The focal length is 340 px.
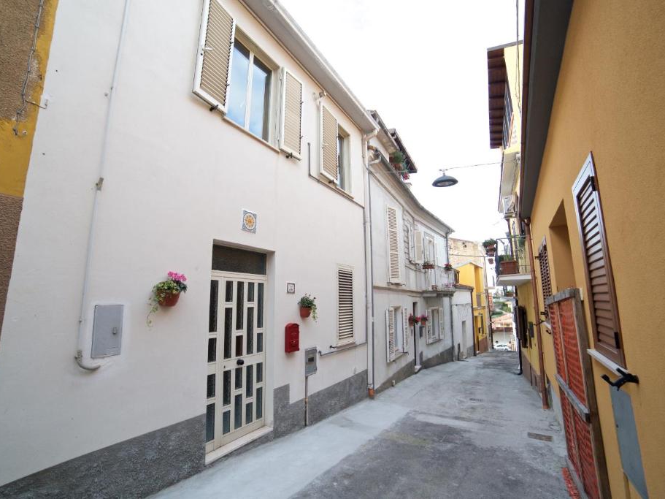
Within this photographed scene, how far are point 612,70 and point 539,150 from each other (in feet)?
11.2

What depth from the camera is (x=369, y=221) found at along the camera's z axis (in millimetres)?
8927

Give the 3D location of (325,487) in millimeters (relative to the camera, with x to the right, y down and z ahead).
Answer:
(-89, 2665, 3810)

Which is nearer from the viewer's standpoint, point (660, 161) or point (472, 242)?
point (660, 161)

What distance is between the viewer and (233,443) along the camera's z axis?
14.6 ft

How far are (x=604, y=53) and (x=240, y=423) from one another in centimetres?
528

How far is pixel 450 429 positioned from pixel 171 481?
451 centimetres

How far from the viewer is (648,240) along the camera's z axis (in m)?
1.70

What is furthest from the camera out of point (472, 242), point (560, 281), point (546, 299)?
point (472, 242)

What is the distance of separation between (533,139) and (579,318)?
2.64m

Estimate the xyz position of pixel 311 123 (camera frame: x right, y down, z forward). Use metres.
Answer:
(-0.44, -2.58, 6.91)

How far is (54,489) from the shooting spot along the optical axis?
2.68 meters

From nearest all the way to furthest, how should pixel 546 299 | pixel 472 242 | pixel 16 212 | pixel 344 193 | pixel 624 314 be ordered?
pixel 624 314, pixel 16 212, pixel 546 299, pixel 344 193, pixel 472 242

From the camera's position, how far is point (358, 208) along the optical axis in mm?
8523

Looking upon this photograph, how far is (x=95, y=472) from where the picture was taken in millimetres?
2942

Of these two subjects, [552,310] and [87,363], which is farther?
[552,310]

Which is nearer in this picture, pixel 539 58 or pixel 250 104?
pixel 539 58

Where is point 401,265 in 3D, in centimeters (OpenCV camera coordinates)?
(221, 52, 1117)

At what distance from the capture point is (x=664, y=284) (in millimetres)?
1586

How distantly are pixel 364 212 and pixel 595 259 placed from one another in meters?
6.29

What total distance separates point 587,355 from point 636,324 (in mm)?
1423

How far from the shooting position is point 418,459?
4.70 metres

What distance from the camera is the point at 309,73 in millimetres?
6921
